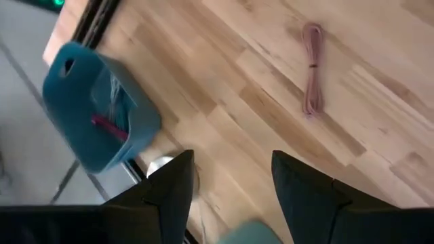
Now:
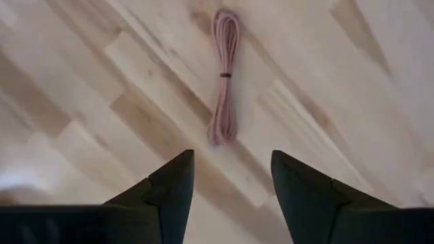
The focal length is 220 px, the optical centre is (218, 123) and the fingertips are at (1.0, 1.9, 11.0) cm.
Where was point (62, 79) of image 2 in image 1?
[212, 81]
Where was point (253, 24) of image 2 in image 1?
[333, 28]
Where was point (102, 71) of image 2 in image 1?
[234, 74]
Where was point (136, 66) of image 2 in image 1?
[254, 68]
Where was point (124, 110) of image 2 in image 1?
[247, 97]
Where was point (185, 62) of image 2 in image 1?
[286, 62]
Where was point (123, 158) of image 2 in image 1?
[246, 128]
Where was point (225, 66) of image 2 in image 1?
[312, 60]
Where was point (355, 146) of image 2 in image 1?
out of view
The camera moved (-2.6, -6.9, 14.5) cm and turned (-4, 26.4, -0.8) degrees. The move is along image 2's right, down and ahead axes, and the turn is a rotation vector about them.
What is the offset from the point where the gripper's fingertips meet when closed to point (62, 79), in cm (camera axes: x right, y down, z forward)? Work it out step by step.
In image 1: (212, 81)
Lens distortion: small, but there's too little parallax to triangulate reliably
Depth by eye ≈ 26.6 cm
Right of the camera ≈ -19.2 cm
Down from the camera ≈ -5.4 cm
Offset = (right, down, depth) − fingertips = (-19.2, -5.4, 26.6) − (1.0, 1.9, 11.0) = (-20.2, -7.3, 15.6) cm
Between the fingers? no
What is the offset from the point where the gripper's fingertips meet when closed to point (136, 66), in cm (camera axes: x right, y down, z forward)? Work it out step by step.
In image 1: (254, 68)
Lens distortion: small
Without the rotation = (254, 68) rotated by (4, -26.4, 0.8) degrees = (151, 49)
Parallax in y = 49 − 66 = -17 px
Pixels from centre = 49 − 123 = -74 px
Depth = (focal length × move down − pixels from centre × move ahead) ÷ parallax = (220 × (-6.9) − (-74) × 14.5) ÷ (-17) = (-1518 − (-1073)) ÷ (-17) = -445 ÷ (-17) = 26.2 cm
Right of the camera = (x − centre x) × depth ÷ focal length = (136 − 218) × 26.2 ÷ 220 = -9.8 cm
Down from the camera = (y − centre y) × depth ÷ focal length = (66 − 123) × 26.2 ÷ 220 = -6.8 cm
Offset = (right, down, depth) − fingertips = (-9.8, -6.8, 26.2) − (1.0, 1.9, 11.0) = (-10.8, -8.7, 15.2) cm
Between the fingers? no
